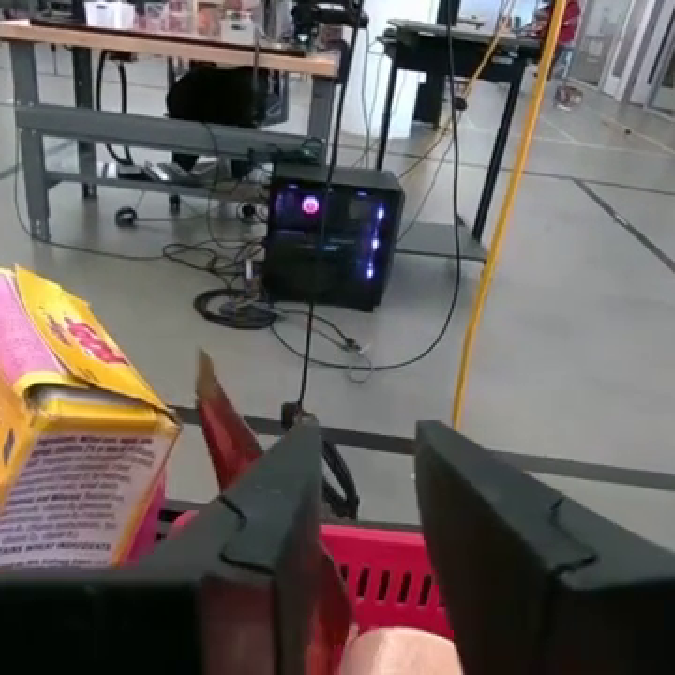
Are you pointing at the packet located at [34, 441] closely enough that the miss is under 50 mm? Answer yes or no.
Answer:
No.
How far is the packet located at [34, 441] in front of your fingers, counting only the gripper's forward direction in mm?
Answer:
Around 18 mm.
